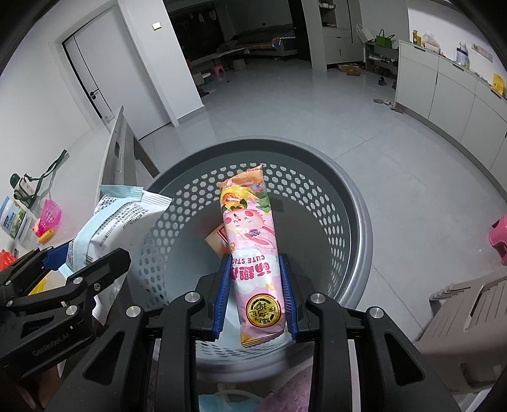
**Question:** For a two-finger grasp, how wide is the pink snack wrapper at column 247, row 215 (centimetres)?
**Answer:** 2.7cm

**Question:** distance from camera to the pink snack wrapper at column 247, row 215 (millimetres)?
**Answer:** 129mm

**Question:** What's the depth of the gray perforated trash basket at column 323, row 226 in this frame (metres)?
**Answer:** 0.234m

